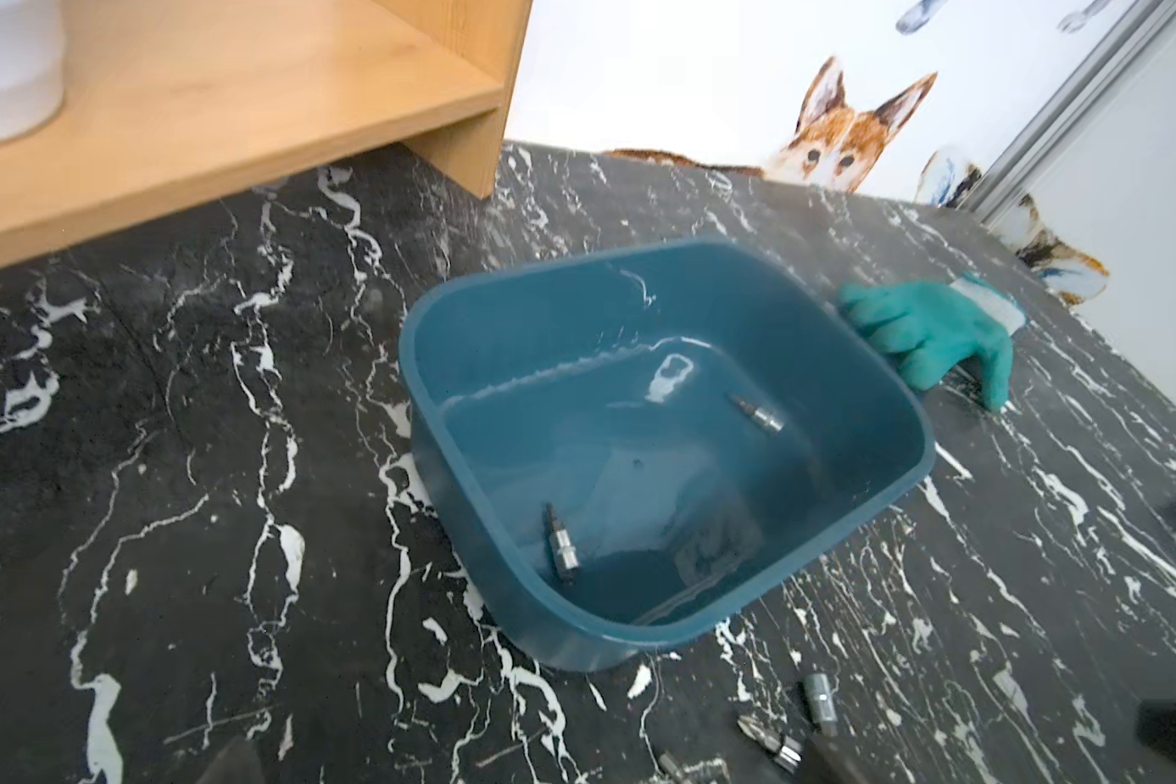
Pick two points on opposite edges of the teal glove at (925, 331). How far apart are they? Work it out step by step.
Actual span ≈ 13.5 cm
Opposite edges: (842, 309), (1012, 354)
Span in the image = √((1012 - 842)² + (354 - 309)²) = 176 px
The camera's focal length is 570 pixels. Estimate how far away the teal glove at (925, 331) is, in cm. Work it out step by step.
Distance from the camera = focal length · actual span / span in the image = 570 · 13.5 / 176 = 43.7 cm
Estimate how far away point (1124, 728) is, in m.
0.287
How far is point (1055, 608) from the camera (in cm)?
32.3
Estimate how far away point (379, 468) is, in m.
0.258
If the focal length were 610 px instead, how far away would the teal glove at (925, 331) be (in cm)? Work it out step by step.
Distance from the camera = focal length · actual span / span in the image = 610 · 13.5 / 176 = 46.8 cm
